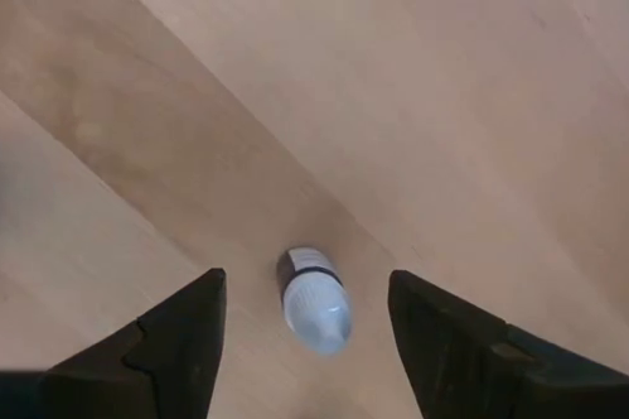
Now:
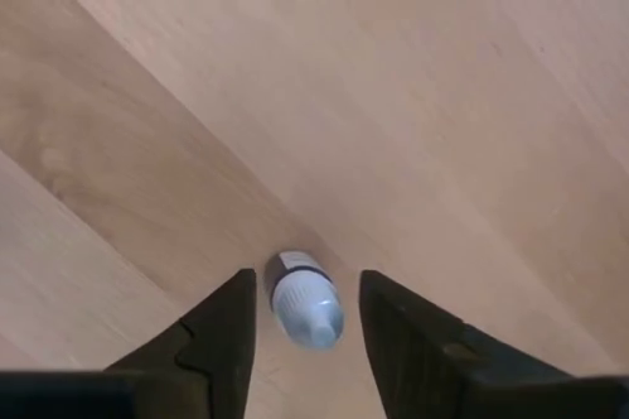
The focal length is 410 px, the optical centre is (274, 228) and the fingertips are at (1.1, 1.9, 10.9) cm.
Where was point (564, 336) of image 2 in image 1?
[590, 315]
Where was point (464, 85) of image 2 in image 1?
[502, 61]
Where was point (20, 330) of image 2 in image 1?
[60, 298]
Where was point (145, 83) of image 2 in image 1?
[178, 56]
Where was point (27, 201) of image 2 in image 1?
[64, 175]
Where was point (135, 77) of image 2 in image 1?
[168, 49]
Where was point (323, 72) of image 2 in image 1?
[355, 45]
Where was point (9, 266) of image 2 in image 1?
[49, 238]
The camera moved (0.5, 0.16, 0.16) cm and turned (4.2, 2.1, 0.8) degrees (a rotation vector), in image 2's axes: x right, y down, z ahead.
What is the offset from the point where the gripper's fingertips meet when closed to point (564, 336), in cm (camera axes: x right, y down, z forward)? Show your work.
Match in image 1: (590, 315)
Lens distortion: small
With the camera's turn undone = (590, 315) rotated by (-4.2, -2.1, -0.8) degrees = (573, 340)
Disparity in x = 573 − 564 = 9 px, too small to triangulate
Depth by eye ≈ 15.5 cm
Right of the camera = (x − centre x) × depth ÷ focal length = (564 − 274) × 15.5 ÷ 410 = 11.0 cm
Down from the camera = (y − centre y) × depth ÷ focal length = (336 − 228) × 15.5 ÷ 410 = 4.1 cm
From the fingertips = (right, down, depth) − fingertips = (11.0, 4.1, 15.5) − (1.1, 1.9, 10.9) = (9.9, 2.2, 4.6) cm
Would closing now pinch that exact spot? no
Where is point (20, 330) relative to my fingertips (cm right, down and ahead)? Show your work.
Match in image 1: (60, 298)
Lens distortion: small
With the camera's turn undone = (60, 298) rotated by (-4.2, -2.1, -0.8) degrees = (38, 334)
Disparity in x = 38 − 20 = 18 px
Pixels from centre = 38 − 274 = -236 px
Depth = (focal length × move right − pixels from centre × move ahead) ÷ disparity = (410 × 0.5 − (-236) × 0.16) ÷ 18 = (205 − (-37.76)) ÷ 18 = 242.76 ÷ 18 = 13.5 cm
Right of the camera = (x − centre x) × depth ÷ focal length = (20 − 274) × 13.5 ÷ 410 = -8.4 cm
Down from the camera = (y − centre y) × depth ÷ focal length = (330 − 228) × 13.5 ÷ 410 = 3.4 cm
From the fingertips = (right, down, depth) − fingertips = (-8.4, 3.4, 13.5) − (1.1, 1.9, 10.9) = (-9.5, 1.5, 2.6) cm
Would closing now pinch that exact spot? no
